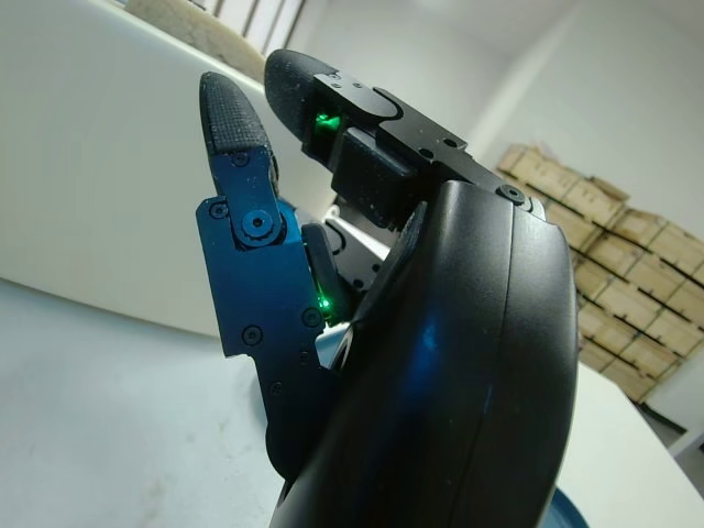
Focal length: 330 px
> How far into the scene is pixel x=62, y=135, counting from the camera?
About 15.9cm.
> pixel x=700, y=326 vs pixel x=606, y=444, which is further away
I think pixel x=700, y=326.
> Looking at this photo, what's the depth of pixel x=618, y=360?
I'd say 299.8cm.
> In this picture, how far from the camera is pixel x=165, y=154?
I'd estimate 17.0cm.
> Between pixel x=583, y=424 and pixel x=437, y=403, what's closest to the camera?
Pixel x=437, y=403, it seems.
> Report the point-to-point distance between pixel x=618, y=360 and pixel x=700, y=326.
Approximately 67.8cm.
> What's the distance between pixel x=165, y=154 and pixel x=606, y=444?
It comes to 57.3cm.
